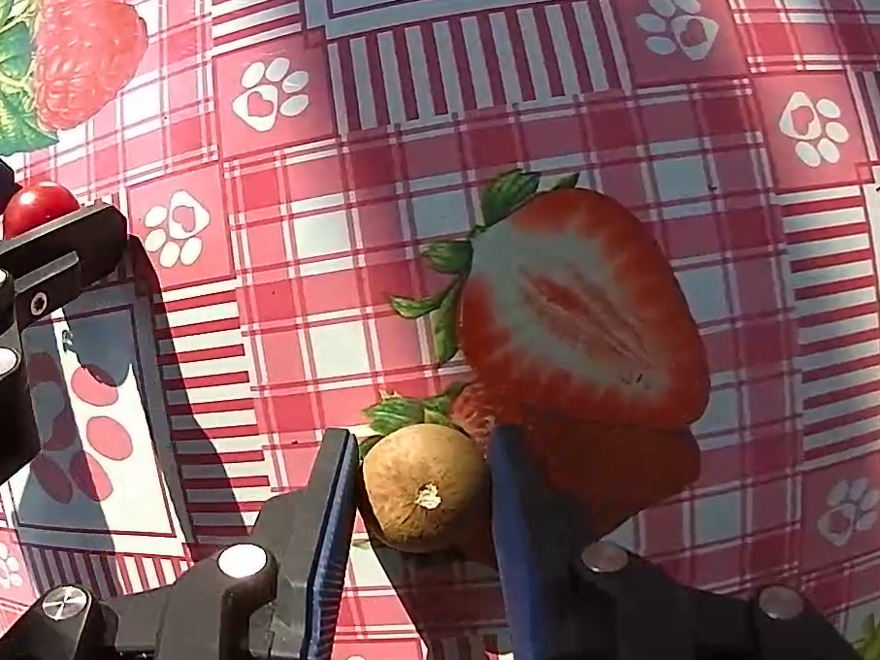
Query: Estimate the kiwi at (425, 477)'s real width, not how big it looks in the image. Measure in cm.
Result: 2.3 centimetres.
